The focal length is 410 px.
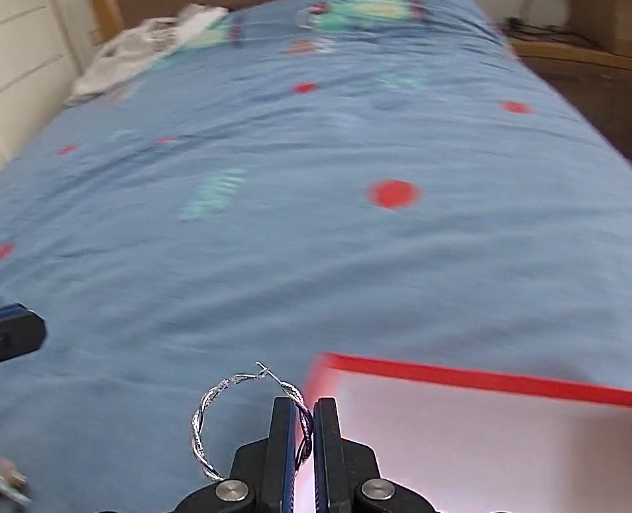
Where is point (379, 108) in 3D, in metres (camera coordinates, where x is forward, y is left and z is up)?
(0.569, -0.093, 0.219)

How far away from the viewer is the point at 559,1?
124.4cm

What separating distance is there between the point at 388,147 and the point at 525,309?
10.84 inches

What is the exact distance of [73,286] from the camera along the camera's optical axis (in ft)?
1.220

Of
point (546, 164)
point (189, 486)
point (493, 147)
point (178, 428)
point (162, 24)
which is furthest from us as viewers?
point (162, 24)

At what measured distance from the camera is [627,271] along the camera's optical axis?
26.5 centimetres

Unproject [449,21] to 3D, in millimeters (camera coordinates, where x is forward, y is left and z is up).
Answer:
(973, -375, 673)

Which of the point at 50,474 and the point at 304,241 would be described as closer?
the point at 50,474

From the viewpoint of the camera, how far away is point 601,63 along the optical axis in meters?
1.059

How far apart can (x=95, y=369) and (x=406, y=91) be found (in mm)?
582

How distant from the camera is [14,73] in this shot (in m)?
1.267

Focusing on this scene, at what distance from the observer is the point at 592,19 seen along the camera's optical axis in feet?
3.572

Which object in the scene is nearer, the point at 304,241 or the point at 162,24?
the point at 304,241

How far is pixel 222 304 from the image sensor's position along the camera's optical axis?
12.41 inches

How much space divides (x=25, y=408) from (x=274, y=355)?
0.750 feet

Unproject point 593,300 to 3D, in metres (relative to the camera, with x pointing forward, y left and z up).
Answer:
(0.249, -0.205, -0.026)

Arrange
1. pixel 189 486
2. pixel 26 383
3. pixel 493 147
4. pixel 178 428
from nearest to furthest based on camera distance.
pixel 189 486, pixel 178 428, pixel 26 383, pixel 493 147

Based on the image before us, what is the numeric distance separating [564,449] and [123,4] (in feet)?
6.610

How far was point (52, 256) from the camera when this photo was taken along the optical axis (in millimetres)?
430

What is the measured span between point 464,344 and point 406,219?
141 mm

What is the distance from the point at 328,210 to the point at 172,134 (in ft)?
1.284

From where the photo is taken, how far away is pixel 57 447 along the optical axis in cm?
23.4

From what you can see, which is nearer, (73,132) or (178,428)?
(178,428)
